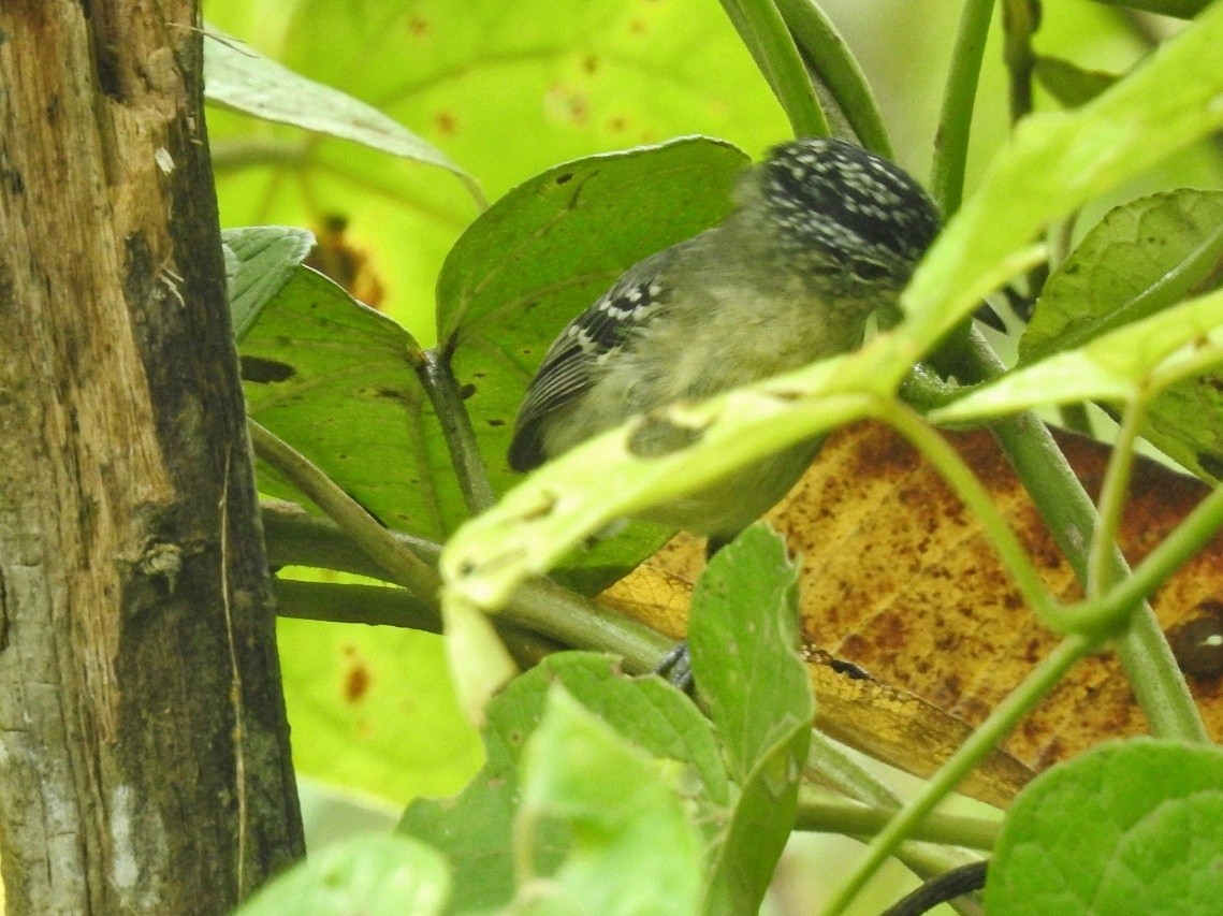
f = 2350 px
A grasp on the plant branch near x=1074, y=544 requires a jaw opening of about 0.7 centimetres.
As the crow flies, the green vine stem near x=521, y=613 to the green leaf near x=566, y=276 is 7.6 centimetres.
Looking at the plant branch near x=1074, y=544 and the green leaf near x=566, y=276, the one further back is the green leaf.
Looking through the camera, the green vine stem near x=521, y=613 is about 31.7 centimetres away.
